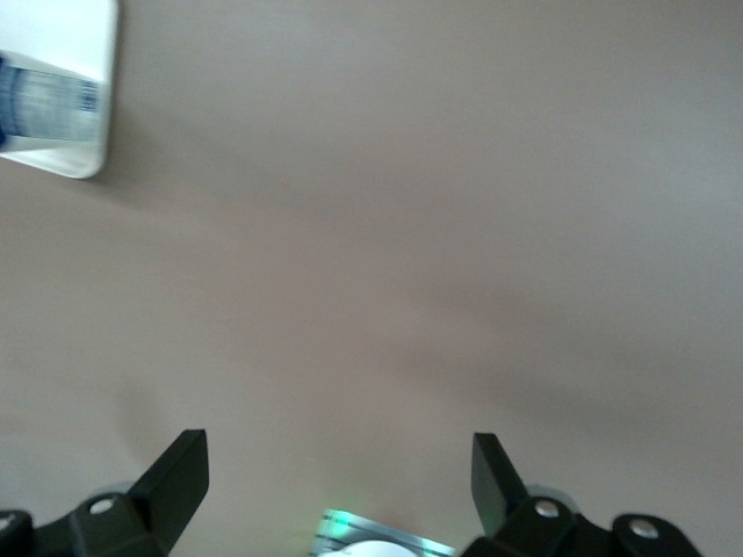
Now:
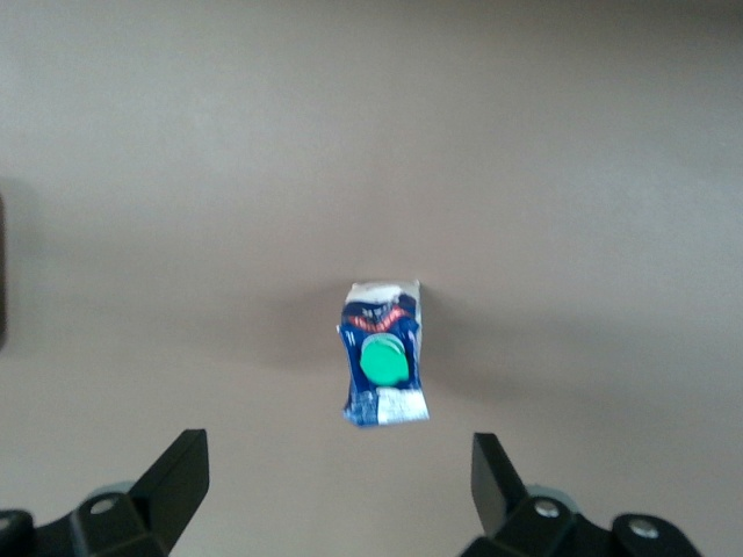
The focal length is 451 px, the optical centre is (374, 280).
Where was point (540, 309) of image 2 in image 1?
[661, 218]
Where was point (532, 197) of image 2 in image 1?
[687, 101]
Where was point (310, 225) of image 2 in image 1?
[453, 92]
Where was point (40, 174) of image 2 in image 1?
out of view
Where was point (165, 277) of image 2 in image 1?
[288, 123]
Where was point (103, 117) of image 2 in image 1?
out of view
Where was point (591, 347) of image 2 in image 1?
[698, 264]
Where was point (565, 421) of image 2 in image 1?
[652, 331]
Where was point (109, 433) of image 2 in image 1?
[202, 277]
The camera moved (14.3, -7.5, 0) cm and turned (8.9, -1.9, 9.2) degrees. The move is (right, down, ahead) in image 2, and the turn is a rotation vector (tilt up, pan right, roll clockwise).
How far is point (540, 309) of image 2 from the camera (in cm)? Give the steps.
Same point in image 1: (661, 218)
Lens distortion: small
Corrected for the turn = (661, 218) rotated by (-8.9, 1.9, -9.2) degrees = (669, 241)
Shift in x = 669 - 540 = 129 px
Pixels from centre = 669 - 374 = 295 px
Depth = (focal length × move right - pixels from centre × move ahead) / shift = (451 × 14.3 - 295 × 0) / 129 = (6449.3 - 0) / 129 = 6449.3 / 129 = 50.0 cm
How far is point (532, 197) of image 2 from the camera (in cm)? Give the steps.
Same point in image 1: (687, 101)
Lens distortion: small
Corrected for the turn = (687, 101) rotated by (-8.9, 1.9, -9.2) degrees = (665, 128)
Shift in x = 665 - 532 = 133 px
Pixels from centre = 665 - 374 = 291 px
Depth = (focal length × move right - pixels from centre × move ahead) / shift = (451 × 14.3 - 291 × 0) / 133 = (6449.3 - 0) / 133 = 6449.3 / 133 = 48.5 cm
